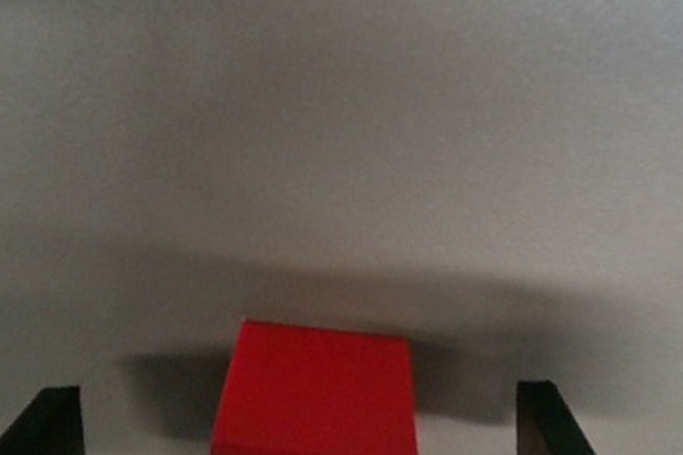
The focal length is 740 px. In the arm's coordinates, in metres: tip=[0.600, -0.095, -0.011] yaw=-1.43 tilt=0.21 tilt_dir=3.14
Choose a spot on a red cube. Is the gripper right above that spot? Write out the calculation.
Red cube: pixel (316, 450)
Spot straight below the gripper: (300, 396)
Offset right in the image ≈ 0.006 m
Offset up in the image ≈ 0.014 m (as if seen from straight overhead; perspective puts the point's pixel below the landing spot)
Image right, in the arm's axes = (cos(yaw), sin(yaw)) = (cos(-1.43), sin(-1.43)) = (0.140, -0.990)
Image up, in the arm's axes = (-sin(yaw), cos(yaw)) = (0.990, 0.140)
Move = offset right · image right + offset up · image up = 0.006 · (0.140, -0.990) + 0.014 · (0.990, 0.140) = (0.015, -0.004) m
Target = tip + move = (0.600, -0.095) + (0.015, -0.004) = (0.615, -0.099) m
Length of the move = √(0.015² + (-0.004)²) = 0.016 m
Lined up (within 0.02 m)? 0.016 < 0.02, so yes
